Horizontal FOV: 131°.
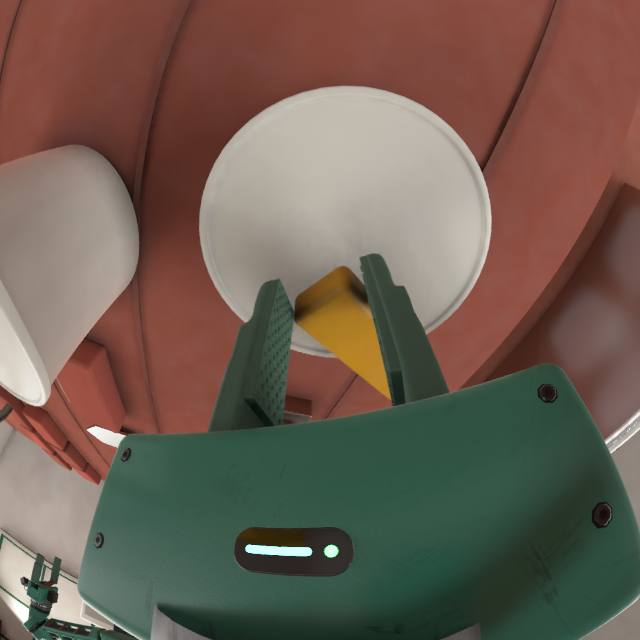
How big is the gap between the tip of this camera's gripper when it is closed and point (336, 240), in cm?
2.7

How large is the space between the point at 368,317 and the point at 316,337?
29mm

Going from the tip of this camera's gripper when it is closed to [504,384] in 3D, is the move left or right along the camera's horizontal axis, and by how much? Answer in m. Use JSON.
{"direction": "right", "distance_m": 0.031}

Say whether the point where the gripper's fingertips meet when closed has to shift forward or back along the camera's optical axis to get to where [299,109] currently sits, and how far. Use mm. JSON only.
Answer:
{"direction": "back", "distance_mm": 32}

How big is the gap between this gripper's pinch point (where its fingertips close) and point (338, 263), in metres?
0.03

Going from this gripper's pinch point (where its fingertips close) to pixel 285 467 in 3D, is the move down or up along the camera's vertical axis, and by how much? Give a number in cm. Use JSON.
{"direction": "down", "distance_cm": 4.9}

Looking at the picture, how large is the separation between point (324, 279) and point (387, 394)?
0.09m

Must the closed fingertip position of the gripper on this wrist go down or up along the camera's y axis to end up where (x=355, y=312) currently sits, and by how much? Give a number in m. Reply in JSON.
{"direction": "down", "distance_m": 0.020}

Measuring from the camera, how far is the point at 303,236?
157 mm

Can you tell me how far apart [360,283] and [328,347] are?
3.8cm

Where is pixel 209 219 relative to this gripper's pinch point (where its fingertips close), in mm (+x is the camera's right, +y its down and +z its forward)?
(-68, -36, 4)

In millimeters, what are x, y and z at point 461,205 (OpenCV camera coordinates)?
(83, -67, 140)

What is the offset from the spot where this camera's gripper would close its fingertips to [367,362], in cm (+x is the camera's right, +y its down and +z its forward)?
(2.5, 4.8, 1.3)

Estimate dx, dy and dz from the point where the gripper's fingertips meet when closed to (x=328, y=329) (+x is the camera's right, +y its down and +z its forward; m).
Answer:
(0.002, 0.028, -0.005)

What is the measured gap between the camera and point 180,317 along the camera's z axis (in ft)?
1.01

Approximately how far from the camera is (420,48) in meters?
0.14

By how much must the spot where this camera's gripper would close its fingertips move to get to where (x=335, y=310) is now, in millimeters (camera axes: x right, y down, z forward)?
(5, 19, -14)

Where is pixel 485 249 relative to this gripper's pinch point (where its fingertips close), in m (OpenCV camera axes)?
(0.105, -0.022, 0.010)

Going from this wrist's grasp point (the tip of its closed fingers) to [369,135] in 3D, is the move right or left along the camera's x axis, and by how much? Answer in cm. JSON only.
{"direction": "right", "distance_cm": 2.3}

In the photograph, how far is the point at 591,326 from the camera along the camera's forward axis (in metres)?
0.88
